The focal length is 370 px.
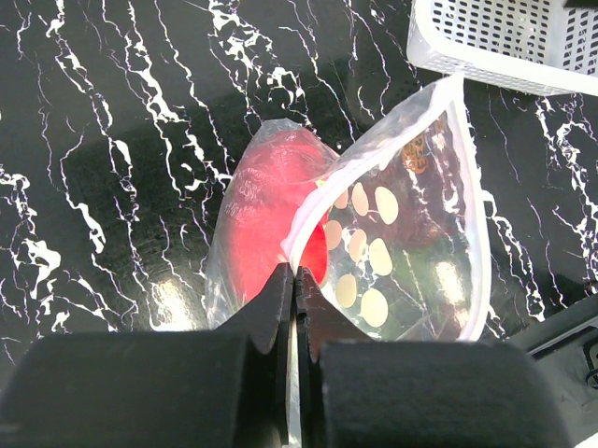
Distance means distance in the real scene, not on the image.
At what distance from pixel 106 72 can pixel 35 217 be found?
161 millimetres

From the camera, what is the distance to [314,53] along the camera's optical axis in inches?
15.90

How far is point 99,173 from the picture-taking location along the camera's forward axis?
0.36 meters

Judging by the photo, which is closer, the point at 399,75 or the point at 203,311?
the point at 203,311

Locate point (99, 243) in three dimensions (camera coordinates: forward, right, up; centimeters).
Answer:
(36.3, -20.2, -1.6)

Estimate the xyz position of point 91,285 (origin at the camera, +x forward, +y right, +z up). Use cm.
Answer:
(36.1, -20.9, -5.8)

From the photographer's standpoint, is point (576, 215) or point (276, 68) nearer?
point (276, 68)

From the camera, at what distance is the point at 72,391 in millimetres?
31

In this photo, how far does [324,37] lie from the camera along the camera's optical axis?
406 millimetres

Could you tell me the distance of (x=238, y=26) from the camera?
39.0 centimetres

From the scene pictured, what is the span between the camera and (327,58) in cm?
40.6

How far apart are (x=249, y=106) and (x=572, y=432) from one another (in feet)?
1.81

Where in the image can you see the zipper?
[394,142]

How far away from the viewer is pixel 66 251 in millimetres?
358

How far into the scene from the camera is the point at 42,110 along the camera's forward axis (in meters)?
0.36

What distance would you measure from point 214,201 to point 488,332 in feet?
1.17

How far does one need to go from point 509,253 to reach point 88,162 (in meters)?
0.48

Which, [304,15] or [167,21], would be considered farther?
[304,15]
